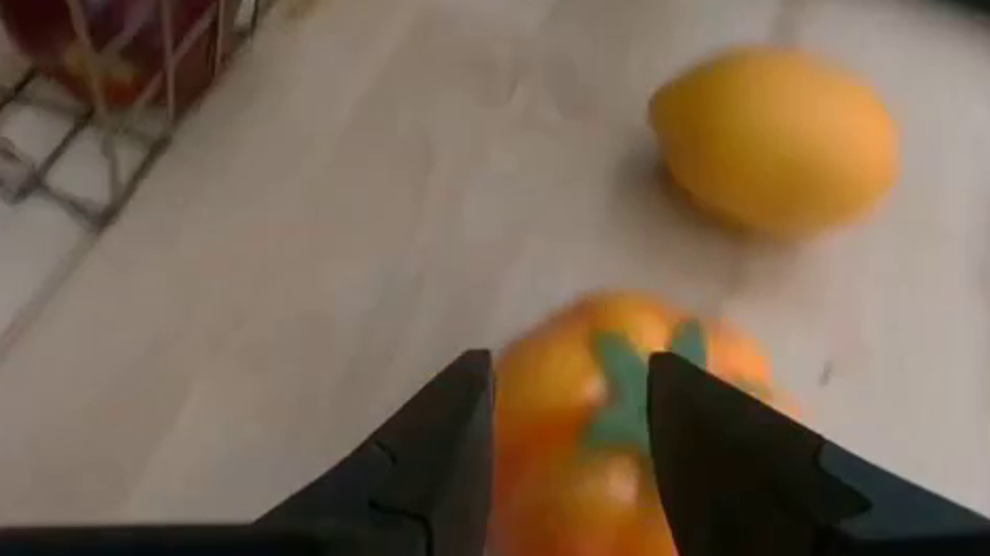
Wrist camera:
what's the real distance the orange located at [771, 135] to the stalk located at [624, 390] Approx. 10.8 cm.
Judging by the image, how wide do you think the orange located at [771, 135] is? Approx. 7.5 cm.
Which has more distance from the camera: the stalk located at [624, 390] or the orange located at [771, 135]? The orange.
